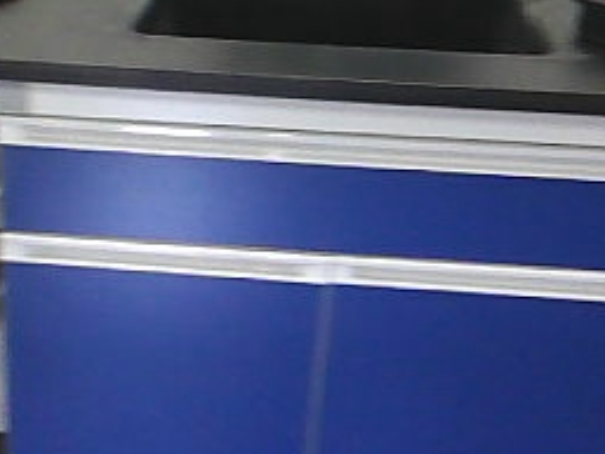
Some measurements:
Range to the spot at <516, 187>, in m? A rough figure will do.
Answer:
~1.3m
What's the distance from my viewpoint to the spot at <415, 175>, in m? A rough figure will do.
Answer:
~1.3m
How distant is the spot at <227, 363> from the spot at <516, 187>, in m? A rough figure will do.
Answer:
~0.4m
